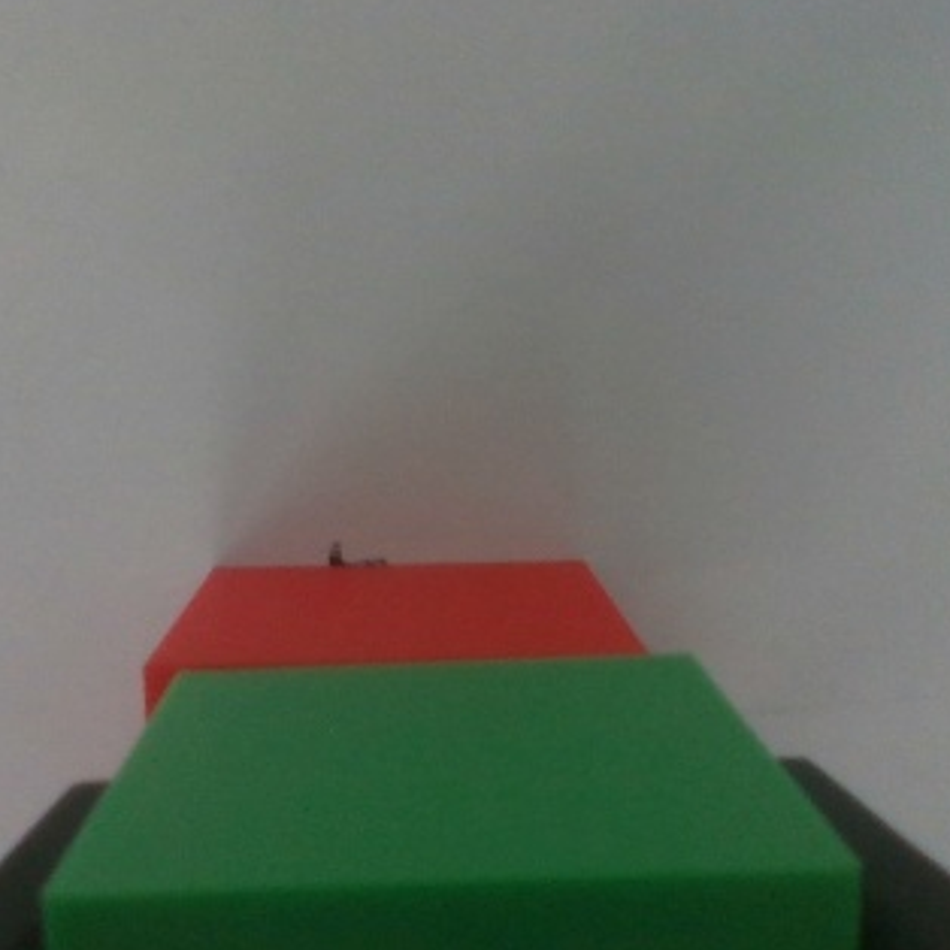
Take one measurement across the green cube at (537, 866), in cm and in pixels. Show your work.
Real size ≈ 5.4 cm
Opposite edges: (58, 866), (857, 866)
Size in the image = 857 - 58 = 799 px
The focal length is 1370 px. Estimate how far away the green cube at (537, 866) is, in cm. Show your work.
Depth = focal length × real size / size in the image = 1370 × 5.4 / 799 = 9.3 cm
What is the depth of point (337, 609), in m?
0.161
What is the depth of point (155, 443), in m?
0.176
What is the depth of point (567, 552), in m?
0.181
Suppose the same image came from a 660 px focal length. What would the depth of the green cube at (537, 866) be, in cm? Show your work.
Depth = focal length × real size / size in the image = 660 × 5.4 / 799 = 4.5 cm
